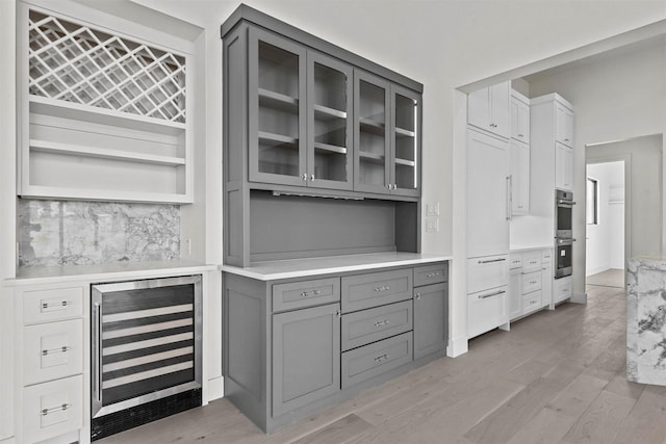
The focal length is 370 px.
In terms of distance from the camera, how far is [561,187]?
4.89 metres

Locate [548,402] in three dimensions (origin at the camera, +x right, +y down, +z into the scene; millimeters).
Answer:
(1347, 1130, 2301)

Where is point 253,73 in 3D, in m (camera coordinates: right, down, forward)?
(-0.49, -0.91, 2.26)

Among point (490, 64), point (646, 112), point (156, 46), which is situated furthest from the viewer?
point (646, 112)

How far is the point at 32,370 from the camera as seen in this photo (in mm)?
1751

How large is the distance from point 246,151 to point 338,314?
1157mm

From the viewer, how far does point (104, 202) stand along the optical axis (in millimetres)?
2381

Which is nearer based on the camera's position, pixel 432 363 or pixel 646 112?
pixel 432 363

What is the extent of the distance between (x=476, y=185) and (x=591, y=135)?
3.03 meters

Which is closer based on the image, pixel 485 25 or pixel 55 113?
pixel 55 113

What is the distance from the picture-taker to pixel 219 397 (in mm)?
2393

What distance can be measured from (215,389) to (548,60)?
3.14 meters

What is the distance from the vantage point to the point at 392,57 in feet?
10.5

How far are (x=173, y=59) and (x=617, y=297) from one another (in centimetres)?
641

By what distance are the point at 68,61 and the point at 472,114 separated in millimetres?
3046

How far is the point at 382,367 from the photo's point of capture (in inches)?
101

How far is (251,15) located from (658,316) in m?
3.39

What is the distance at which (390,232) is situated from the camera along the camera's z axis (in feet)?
11.6

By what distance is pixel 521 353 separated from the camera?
3182 mm

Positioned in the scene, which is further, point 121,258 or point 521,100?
point 521,100

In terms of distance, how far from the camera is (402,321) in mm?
2715

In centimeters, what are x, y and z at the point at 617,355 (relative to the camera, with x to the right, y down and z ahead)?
(239, 112, 310)

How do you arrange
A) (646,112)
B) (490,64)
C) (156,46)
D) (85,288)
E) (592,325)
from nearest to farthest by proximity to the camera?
(85,288), (156,46), (490,64), (592,325), (646,112)
